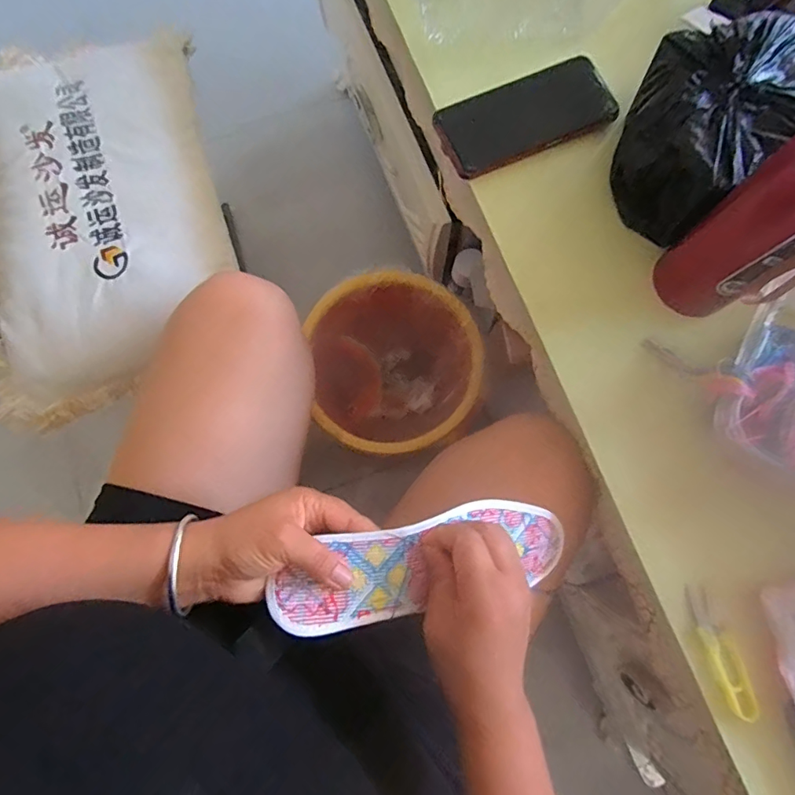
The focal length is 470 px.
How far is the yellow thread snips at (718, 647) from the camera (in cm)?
35.0
